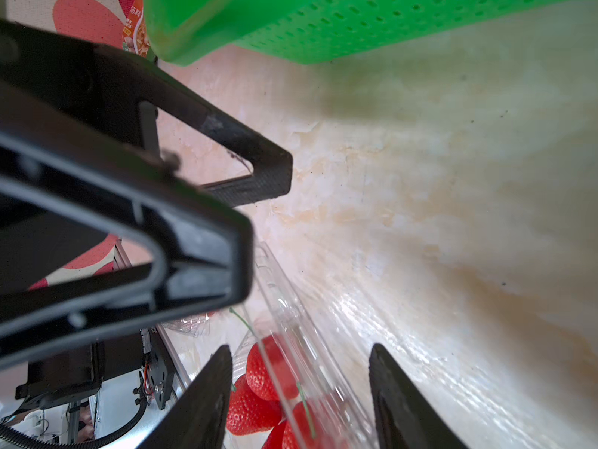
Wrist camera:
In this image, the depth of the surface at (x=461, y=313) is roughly five inches.
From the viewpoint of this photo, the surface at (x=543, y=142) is four inches away.
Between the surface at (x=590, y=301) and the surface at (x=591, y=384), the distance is one inch.
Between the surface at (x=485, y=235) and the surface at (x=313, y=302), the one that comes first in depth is the surface at (x=485, y=235).
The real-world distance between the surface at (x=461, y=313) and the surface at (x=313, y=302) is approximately four inches.
